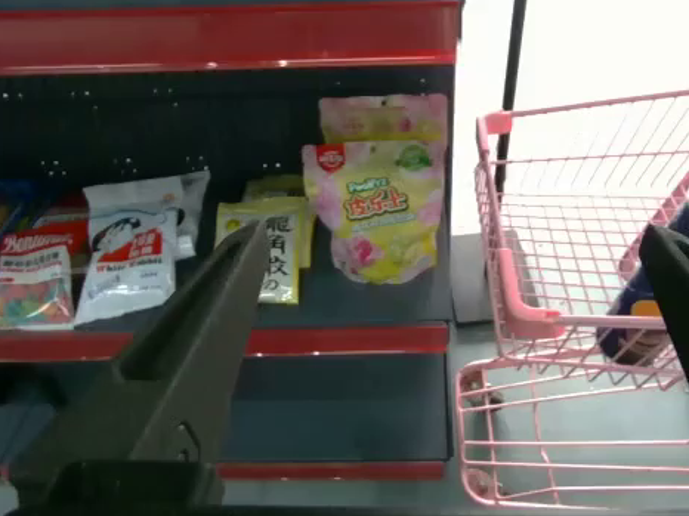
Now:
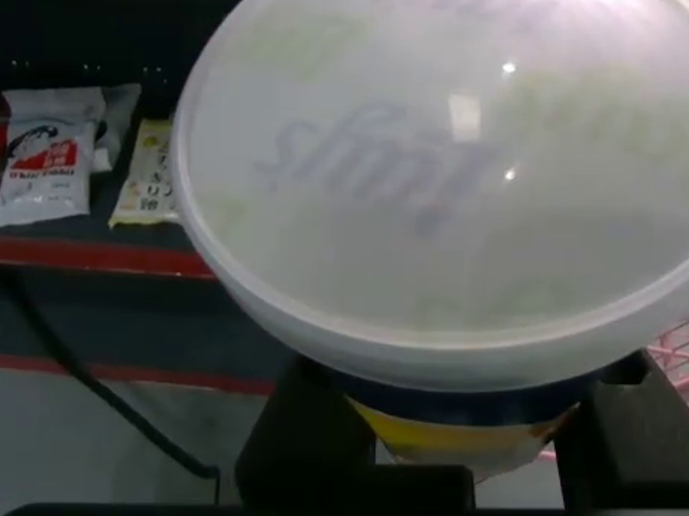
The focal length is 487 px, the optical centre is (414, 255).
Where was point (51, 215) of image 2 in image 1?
[141, 305]
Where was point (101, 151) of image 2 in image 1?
[184, 238]
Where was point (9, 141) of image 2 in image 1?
[92, 235]
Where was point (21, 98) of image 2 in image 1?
[100, 193]
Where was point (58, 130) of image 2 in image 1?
[141, 221]
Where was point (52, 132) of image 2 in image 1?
[135, 223]
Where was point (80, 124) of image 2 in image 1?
[162, 213]
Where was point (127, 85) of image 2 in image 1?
[197, 173]
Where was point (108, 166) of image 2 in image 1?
[192, 252]
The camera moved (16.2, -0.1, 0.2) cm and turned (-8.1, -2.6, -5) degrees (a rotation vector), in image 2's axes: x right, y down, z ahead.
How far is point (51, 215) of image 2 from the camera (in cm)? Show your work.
In image 1: (141, 305)
Lens distortion: small
Corrected for the turn = (141, 305) rotated by (8.1, 2.6, 5) degrees = (169, 213)
Shift in x = 169 - 51 = 118 px
Pixels from centre = 169 - 414 = -245 px
Depth = (focal length * move right - pixels from centre * move ahead) / shift = (487 * 16.2 - (-245) * 0.2) / 118 = (7889.4 - (-49)) / 118 = 7938.4 / 118 = 67.3 cm
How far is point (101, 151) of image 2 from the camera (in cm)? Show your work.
In image 1: (184, 238)
Lens distortion: small
Corrected for the turn = (184, 238) rotated by (8.1, 2.6, 5) degrees = (212, 150)
Shift in x = 212 - 101 = 111 px
Pixels from centre = 212 - 414 = -202 px
Depth = (focal length * move right - pixels from centre * move ahead) / shift = (487 * 16.2 - (-202) * 0.2) / 111 = (7889.4 - (-40.4)) / 111 = 7929.8 / 111 = 71.4 cm
